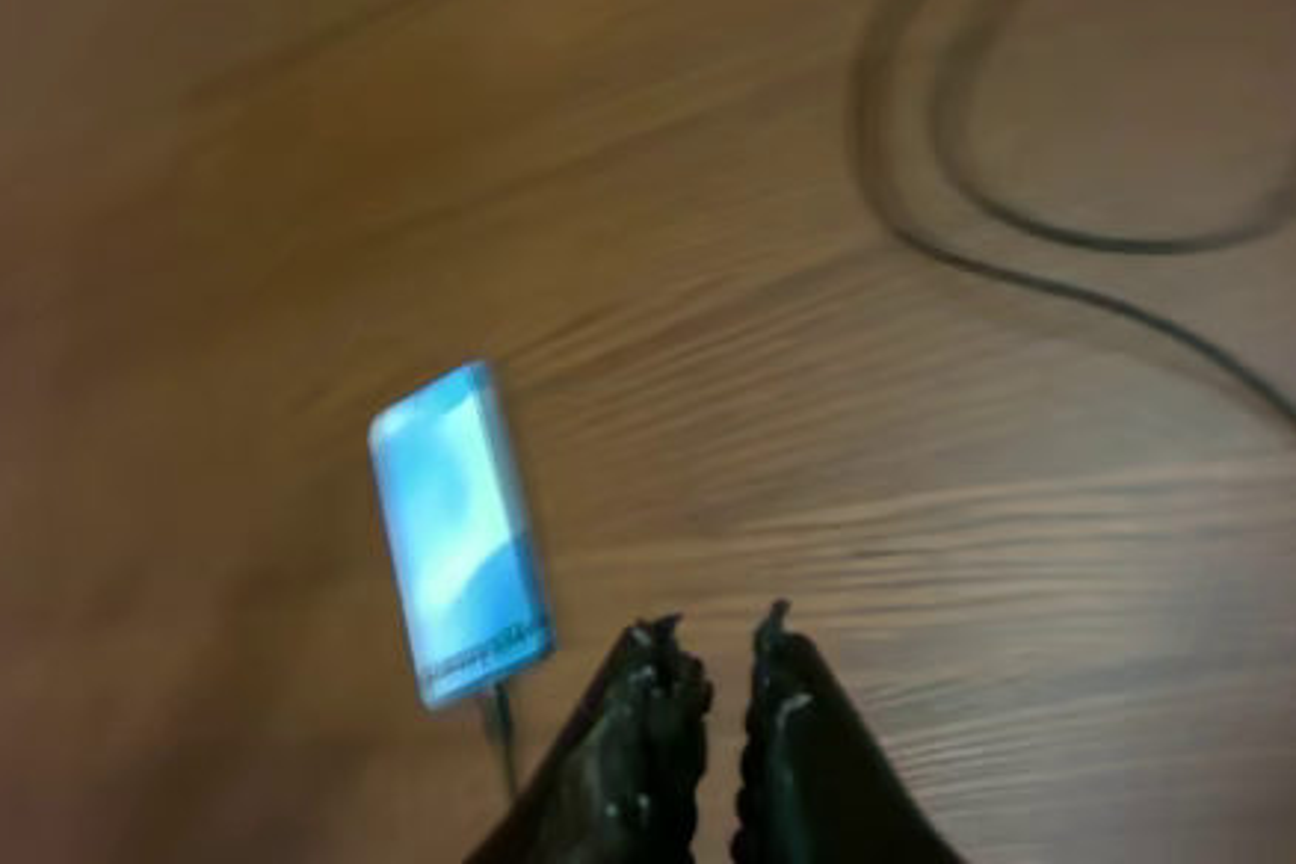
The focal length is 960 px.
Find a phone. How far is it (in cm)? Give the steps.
Pixel: (439, 439)
Opposite edges: (425, 389), (490, 683)
Span in the image = √((490 − 425)² + (683 − 389)²) = 301 px
True span ≈ 15.6 cm
Depth = focal length × true span ÷ span in the image = 960 × 15.6 ÷ 301 = 49.8 cm
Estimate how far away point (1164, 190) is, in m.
0.391
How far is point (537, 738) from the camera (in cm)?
43.6
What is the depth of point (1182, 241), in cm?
38.3
